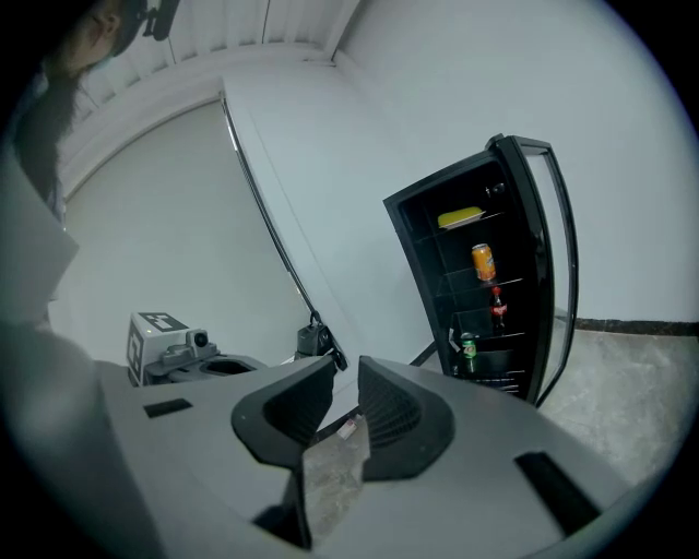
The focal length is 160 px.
Is point (423,249) less than 30 cm out from the lens? Reply YES or NO.
Answer: NO
Q: distance between point (423,249) and point (233,250)? Tell me briefly.
Answer: Approximately 99 cm.
Determine the distance from point (383,201) to point (270,174). Tell me briefly.
Answer: 63 cm
depth from camera for point (239,260)
Tell me briefly.
Answer: 85 cm from the camera.
How far away from the viewer does point (281,294) sit? Tell me briefly.
Answer: Depth: 95 cm.
Estimate how far from the lens point (383,201) is. Tell me briefly.
Answer: 50 cm from the camera.
From where this photo was taken, how far away is point (270,174)? Tell me briefly.
Answer: 72 cm or so.
Find the depth of point (224,167). Tell me briefly.
Answer: Around 79 cm.
